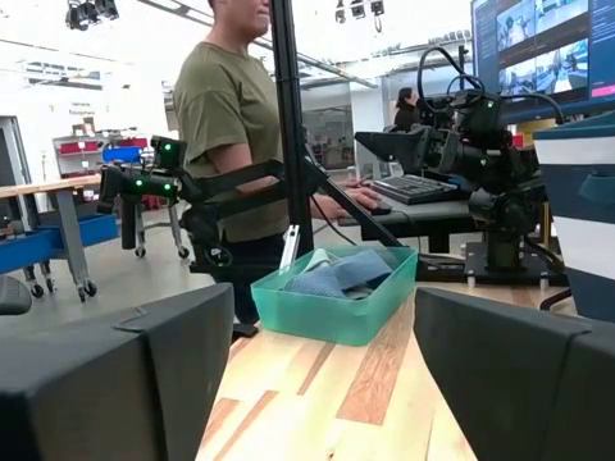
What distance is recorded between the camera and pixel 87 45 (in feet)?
15.726

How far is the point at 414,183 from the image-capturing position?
133.3cm

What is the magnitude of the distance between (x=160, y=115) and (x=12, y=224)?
7.509 ft

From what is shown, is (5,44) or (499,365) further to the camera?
(5,44)

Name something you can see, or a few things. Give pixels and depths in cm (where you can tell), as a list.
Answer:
- person (227, 128): 95.3 cm
- tray (342, 290)

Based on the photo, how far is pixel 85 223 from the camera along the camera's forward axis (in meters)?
3.739

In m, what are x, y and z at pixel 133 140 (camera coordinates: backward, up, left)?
(-5.106, 1.136, 2.188)

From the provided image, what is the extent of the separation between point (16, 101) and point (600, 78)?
19.063ft

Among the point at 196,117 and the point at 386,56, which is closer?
the point at 196,117

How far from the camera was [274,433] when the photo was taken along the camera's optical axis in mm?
389

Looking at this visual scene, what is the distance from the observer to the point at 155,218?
5403 mm

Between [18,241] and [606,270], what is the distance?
369.2 centimetres

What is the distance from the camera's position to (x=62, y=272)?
4.154 metres

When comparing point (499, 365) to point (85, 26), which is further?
point (85, 26)

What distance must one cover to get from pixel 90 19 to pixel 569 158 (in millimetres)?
5558

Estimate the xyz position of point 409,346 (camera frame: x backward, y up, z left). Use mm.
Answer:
(-530, -146, -127)

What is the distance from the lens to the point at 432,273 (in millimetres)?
752

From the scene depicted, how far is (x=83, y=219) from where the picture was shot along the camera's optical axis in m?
3.812
